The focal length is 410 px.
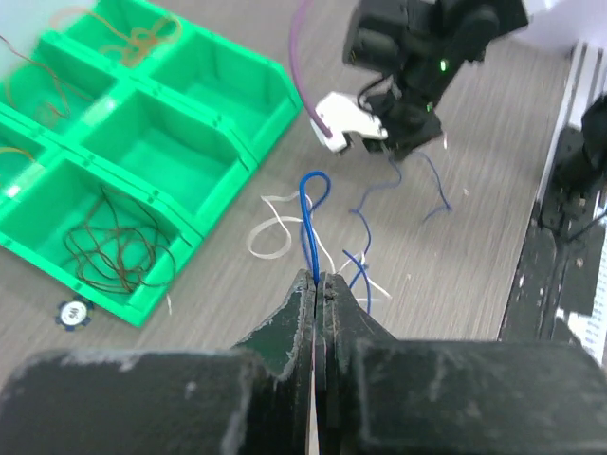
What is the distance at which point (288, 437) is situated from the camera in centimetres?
5.8

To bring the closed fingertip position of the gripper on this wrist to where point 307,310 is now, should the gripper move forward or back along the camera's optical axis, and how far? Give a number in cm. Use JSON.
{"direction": "back", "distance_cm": 4.6}

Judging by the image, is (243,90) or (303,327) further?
(243,90)

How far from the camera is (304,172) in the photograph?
1.884 ft

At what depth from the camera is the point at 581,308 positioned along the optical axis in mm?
506

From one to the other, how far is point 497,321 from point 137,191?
45.6 centimetres

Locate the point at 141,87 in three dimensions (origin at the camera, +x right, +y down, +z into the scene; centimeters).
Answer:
(-20.1, -17.5, 52.2)

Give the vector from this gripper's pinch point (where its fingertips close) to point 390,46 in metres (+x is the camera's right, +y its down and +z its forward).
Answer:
(0.076, -0.189, 0.231)

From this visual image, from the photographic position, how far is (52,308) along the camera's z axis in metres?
0.48

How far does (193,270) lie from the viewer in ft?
1.67

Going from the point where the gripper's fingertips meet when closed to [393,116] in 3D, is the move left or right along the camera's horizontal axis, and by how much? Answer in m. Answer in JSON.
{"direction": "right", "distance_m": 0.095}

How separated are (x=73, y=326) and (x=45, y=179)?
0.17 metres

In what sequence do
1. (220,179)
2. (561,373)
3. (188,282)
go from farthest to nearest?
1. (220,179)
2. (188,282)
3. (561,373)

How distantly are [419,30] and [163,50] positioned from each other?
0.35 metres

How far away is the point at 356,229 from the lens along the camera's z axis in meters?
0.54

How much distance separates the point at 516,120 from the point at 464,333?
364 mm

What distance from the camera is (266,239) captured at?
0.53m

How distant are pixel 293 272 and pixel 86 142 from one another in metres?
0.29

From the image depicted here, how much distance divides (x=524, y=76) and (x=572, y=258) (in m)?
0.33

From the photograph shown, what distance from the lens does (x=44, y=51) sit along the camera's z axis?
56.7 cm

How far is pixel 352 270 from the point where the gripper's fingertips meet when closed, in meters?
0.38

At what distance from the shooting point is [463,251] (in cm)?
53.6

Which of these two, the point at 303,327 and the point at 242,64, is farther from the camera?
the point at 242,64

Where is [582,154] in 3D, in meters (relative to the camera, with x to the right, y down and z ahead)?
(0.380, -0.100, 0.530)

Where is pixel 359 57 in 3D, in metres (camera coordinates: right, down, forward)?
(0.055, -0.164, 0.391)

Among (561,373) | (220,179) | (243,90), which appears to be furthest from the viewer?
(243,90)

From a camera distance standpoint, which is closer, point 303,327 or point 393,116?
point 303,327
